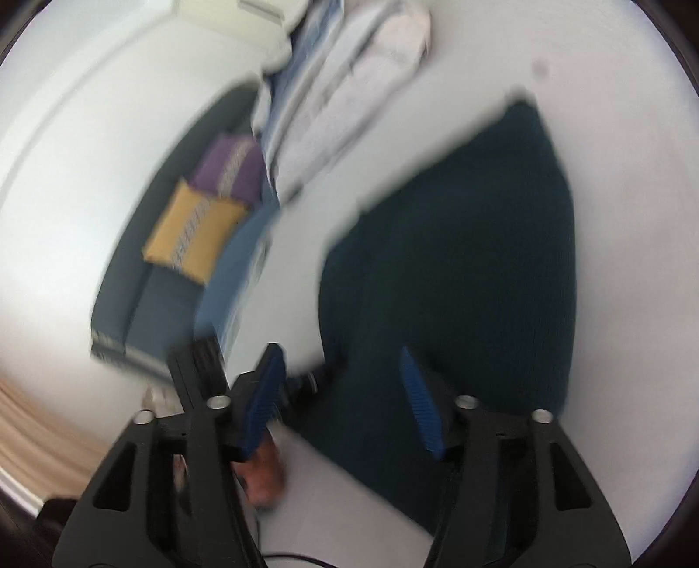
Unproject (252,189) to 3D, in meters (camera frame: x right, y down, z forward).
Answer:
(-0.467, -0.491, 1.242)

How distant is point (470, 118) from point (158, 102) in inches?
86.11

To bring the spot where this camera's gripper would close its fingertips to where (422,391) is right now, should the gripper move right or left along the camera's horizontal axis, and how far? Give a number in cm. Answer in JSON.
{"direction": "right", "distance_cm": 2.6}

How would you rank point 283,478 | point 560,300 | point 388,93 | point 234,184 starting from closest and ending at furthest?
point 560,300
point 283,478
point 388,93
point 234,184

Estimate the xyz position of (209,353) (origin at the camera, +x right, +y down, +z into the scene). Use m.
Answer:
(-0.134, 0.064, 0.240)

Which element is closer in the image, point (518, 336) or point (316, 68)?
point (518, 336)

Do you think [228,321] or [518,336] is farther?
[228,321]

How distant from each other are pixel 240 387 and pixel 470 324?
0.128 m

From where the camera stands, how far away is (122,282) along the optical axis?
3.478ft

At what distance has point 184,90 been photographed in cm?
135.4

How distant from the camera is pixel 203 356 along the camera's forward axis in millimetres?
234

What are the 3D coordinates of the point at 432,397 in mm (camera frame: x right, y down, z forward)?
(28, 36, 80)

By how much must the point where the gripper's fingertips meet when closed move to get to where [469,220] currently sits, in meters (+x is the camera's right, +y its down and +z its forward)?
(0.085, -0.083, 0.042)

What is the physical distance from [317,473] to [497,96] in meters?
0.440

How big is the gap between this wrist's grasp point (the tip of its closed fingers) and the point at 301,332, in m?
0.272

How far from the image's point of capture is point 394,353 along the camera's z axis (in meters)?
0.189

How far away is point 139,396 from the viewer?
1.086 metres

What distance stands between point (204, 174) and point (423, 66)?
1.217 metres

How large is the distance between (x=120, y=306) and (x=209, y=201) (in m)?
0.725

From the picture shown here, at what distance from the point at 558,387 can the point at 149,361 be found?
5.042ft

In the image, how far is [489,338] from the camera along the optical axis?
5.36 inches

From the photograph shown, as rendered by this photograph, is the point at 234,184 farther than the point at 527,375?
Yes

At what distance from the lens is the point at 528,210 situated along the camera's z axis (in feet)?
0.460

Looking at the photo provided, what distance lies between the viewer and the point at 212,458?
5.3cm

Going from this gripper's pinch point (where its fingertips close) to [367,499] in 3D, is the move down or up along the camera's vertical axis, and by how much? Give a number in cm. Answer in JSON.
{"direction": "down", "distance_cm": 13.5}

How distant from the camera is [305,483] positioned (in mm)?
231

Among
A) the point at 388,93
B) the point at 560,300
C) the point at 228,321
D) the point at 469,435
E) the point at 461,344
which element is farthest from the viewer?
the point at 228,321
